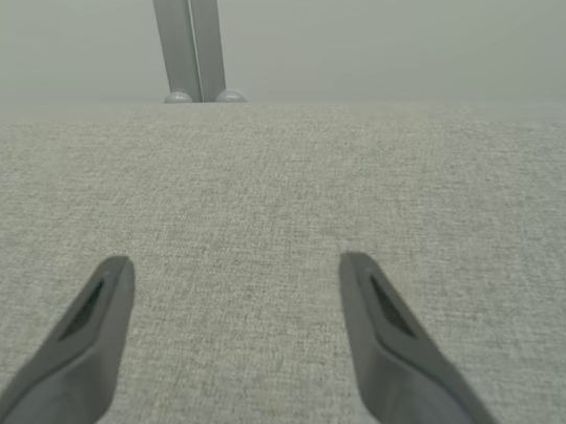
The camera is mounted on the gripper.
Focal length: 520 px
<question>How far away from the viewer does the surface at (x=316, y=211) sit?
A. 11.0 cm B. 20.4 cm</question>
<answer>B</answer>
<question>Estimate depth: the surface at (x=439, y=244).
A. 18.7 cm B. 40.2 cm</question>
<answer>A</answer>
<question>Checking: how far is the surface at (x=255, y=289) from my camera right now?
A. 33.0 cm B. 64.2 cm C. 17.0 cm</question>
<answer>C</answer>
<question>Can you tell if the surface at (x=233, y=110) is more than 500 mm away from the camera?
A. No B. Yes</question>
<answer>A</answer>
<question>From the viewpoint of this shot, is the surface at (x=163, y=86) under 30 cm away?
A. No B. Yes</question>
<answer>A</answer>
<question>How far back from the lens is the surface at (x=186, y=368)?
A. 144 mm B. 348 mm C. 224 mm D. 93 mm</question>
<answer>A</answer>
